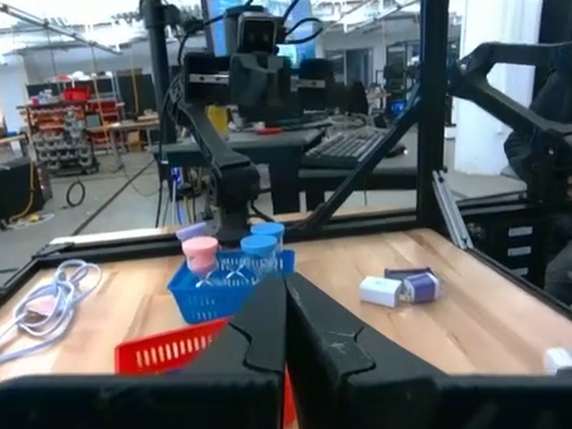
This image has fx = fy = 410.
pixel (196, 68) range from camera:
49.1 cm
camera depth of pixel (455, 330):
46.7 cm
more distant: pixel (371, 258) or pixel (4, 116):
pixel (4, 116)
